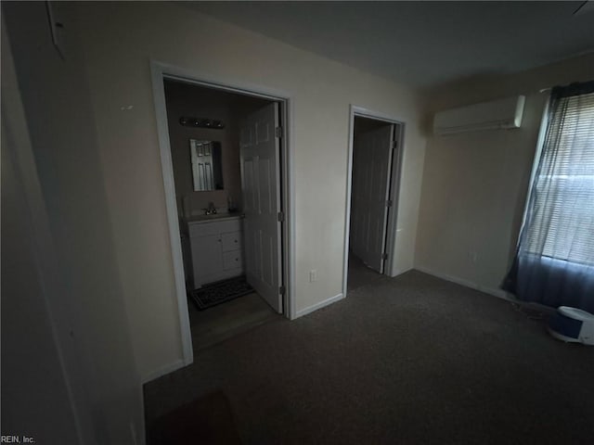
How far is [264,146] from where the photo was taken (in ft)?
6.74

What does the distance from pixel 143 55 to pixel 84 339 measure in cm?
147

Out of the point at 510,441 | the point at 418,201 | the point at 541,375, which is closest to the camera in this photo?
the point at 510,441

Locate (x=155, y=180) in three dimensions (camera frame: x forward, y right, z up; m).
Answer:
(1.36, -0.88, 0.26)

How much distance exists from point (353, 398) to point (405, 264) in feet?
7.38

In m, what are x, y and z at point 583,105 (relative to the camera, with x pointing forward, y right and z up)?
(1.87, 2.46, 1.01)

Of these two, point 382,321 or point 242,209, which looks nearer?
point 382,321

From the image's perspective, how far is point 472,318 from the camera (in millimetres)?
2166

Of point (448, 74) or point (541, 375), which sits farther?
point (448, 74)

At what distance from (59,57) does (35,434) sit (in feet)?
3.24

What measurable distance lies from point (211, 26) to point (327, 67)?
3.20 feet

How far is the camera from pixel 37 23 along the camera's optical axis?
505 mm

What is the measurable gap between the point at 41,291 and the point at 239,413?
1408 millimetres

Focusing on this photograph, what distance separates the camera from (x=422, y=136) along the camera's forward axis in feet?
9.42

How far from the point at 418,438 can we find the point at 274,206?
1805 mm

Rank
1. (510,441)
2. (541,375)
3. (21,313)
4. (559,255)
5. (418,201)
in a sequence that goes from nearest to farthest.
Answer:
(21,313)
(510,441)
(541,375)
(559,255)
(418,201)

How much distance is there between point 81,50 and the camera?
1067 millimetres

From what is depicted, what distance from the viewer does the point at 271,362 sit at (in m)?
1.66

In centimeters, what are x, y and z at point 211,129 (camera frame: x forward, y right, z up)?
(289, -114, 124)

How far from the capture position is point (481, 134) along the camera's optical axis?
2453 mm

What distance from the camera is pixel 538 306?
2291mm

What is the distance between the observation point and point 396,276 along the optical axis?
3074 mm

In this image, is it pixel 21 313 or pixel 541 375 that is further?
pixel 541 375
